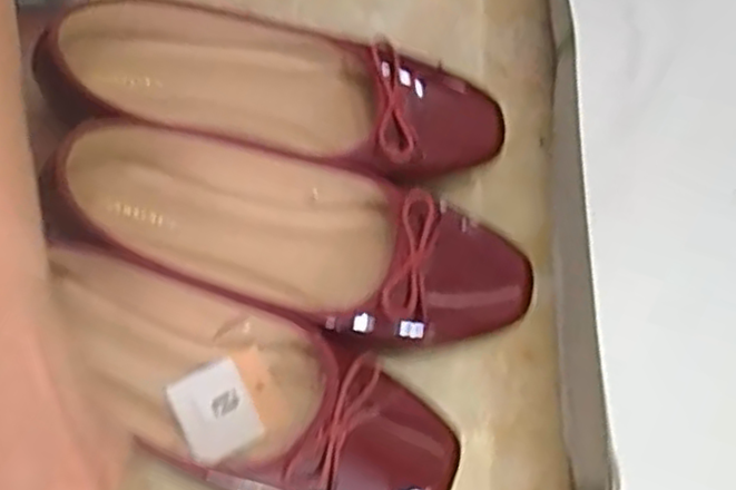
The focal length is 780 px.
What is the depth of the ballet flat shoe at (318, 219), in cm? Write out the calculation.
Opposite edges: (41, 176), (530, 302)
Actual size parallel to the image plane ≈ 25.7 cm
Size in pixels = sqrt((530 - 41)^2 + (302 - 176)^2) = 505 px
Depth = focal length * actual size / size in pixels = 780 * 25.7 / 505 = 39.7 cm
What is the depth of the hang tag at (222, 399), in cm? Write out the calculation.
Opposite edges: (179, 428), (273, 384)
Actual size parallel to the image plane ≈ 5.3 cm
Size in pixels = sqrt((273 - 179)^2 + (428 - 384)^2) = 104 px
Depth = focal length * actual size / size in pixels = 780 * 5.3 / 104 = 39.8 cm
